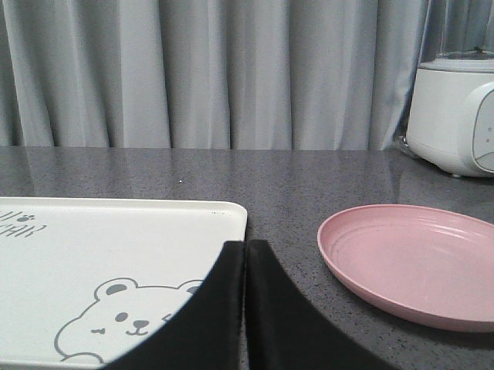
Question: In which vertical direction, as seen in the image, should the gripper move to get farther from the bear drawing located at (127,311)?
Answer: Up.

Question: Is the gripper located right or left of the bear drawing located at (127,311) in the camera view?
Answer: Right.

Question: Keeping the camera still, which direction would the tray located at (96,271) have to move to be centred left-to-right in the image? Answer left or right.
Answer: Right.

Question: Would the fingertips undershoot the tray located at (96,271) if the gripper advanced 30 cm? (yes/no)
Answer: No.

